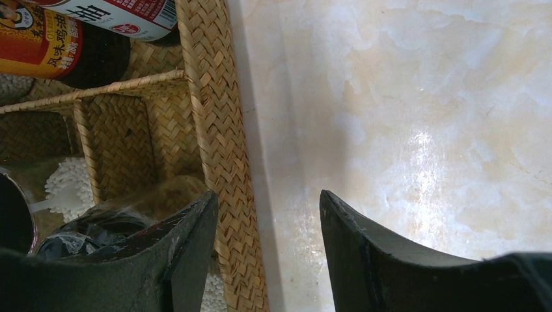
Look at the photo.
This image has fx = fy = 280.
What is the lateral distance, with direction, from the gripper tips to the orange label, in cm? Return JSON. Use signs: + is right.
Answer:
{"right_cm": -12.9}
Determine if the end effector, advanced 5.4 centimeters along its pointing direction, would still be short of the orange label. Return JSON.
Answer:
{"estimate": true}
